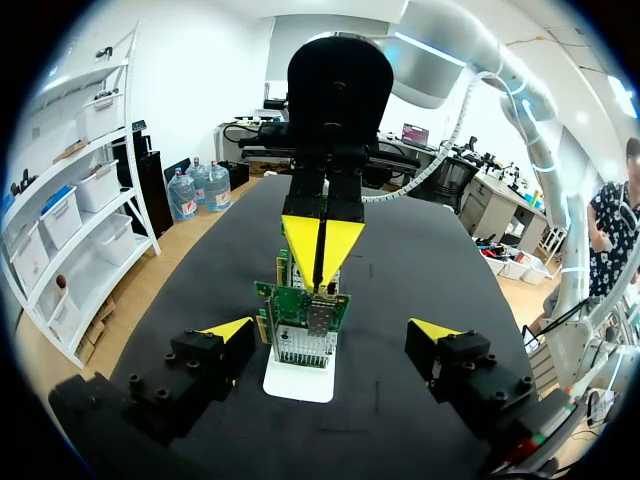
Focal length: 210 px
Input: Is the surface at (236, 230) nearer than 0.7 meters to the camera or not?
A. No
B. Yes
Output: B
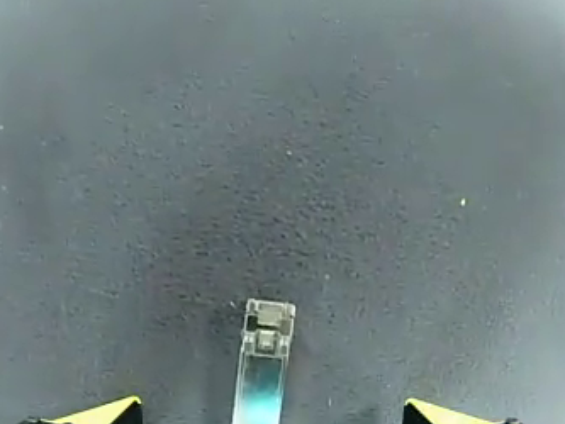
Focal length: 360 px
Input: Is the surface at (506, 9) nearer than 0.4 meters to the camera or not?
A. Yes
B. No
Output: A
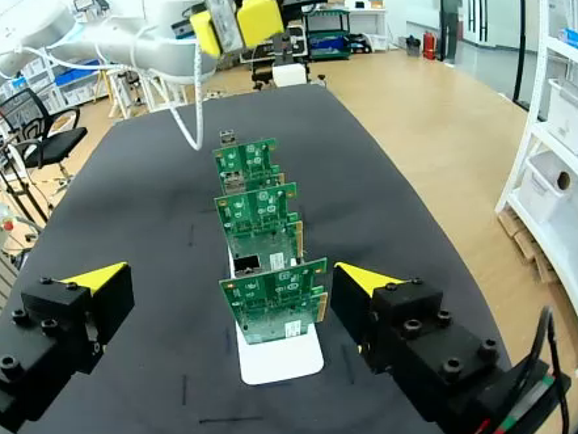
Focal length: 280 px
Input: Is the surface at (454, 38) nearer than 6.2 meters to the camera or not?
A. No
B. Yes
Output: B
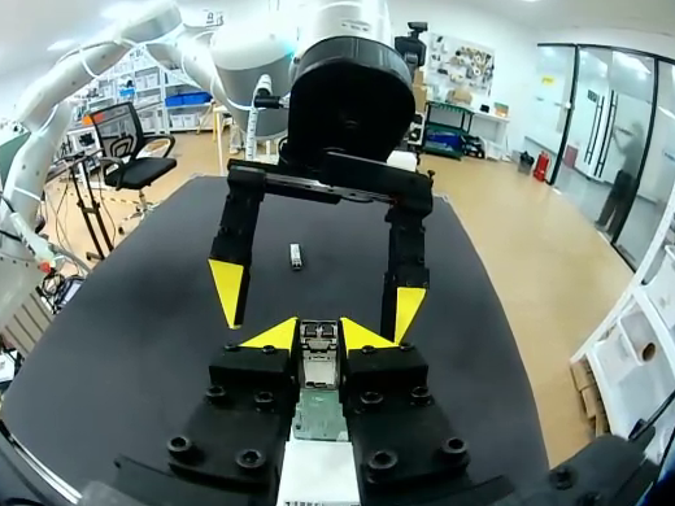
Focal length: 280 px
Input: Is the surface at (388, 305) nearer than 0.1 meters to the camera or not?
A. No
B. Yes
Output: A
